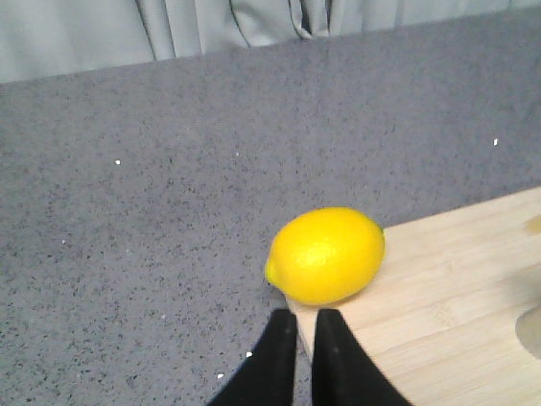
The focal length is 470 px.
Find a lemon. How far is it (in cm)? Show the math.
Pixel: (327, 253)
Edges: (291, 298), (359, 211)
Size in pixels = √((359 − 291)² + (298 − 211)²) = 110 px
True size ≈ 7.7 cm
Depth = focal length × true size ÷ size in pixels = 470 × 7.7 ÷ 110 = 32.9 cm
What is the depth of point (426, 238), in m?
0.40
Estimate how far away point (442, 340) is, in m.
0.34
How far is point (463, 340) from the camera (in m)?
0.34
